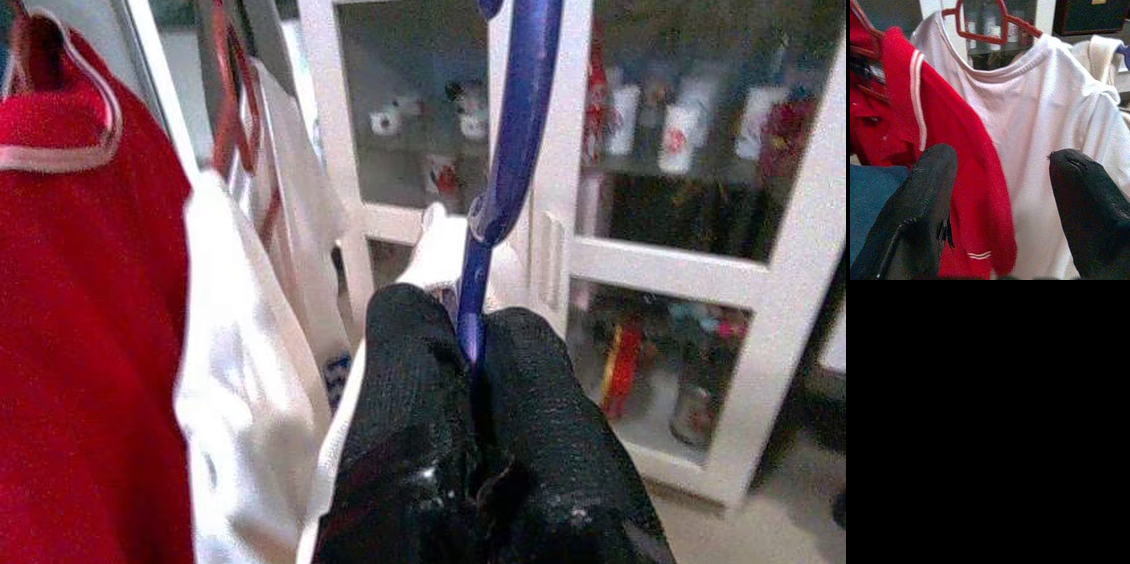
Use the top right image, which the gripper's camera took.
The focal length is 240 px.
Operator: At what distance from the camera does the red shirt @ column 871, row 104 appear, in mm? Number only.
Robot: 327
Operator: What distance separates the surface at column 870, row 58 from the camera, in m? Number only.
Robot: 0.284
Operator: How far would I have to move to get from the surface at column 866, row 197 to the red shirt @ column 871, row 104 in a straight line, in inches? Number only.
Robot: 5.8
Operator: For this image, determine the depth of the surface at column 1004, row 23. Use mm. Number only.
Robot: 283
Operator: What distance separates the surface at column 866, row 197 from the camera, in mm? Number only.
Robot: 232
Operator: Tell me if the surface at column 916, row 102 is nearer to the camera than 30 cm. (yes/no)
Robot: Yes.
